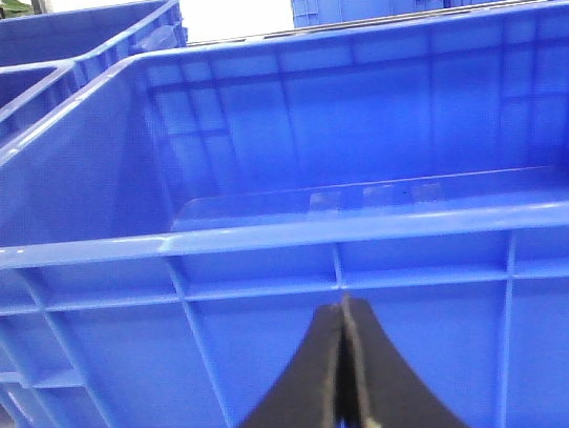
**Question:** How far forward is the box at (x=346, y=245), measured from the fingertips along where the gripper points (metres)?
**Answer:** 0.082 m.

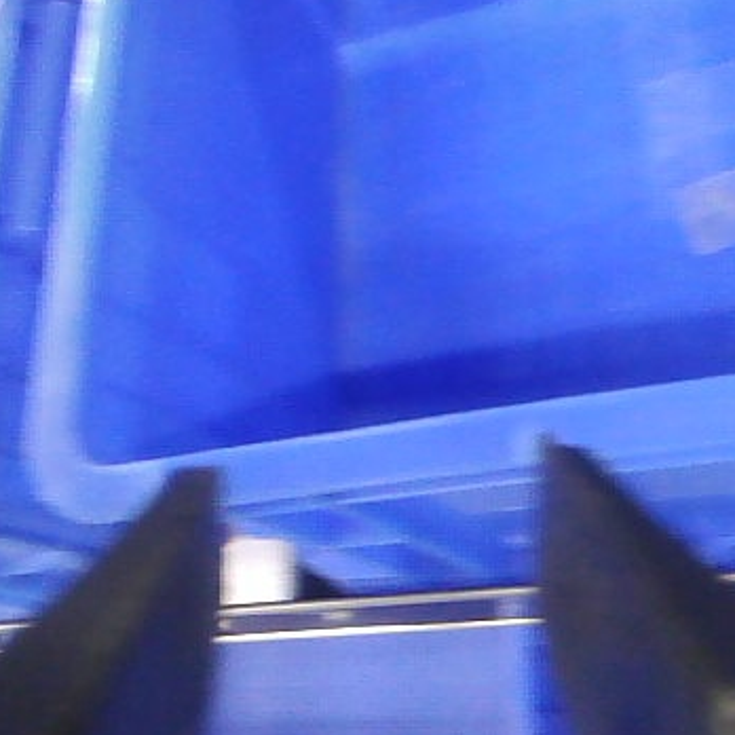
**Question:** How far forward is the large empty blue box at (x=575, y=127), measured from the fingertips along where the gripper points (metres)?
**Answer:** 0.326 m.

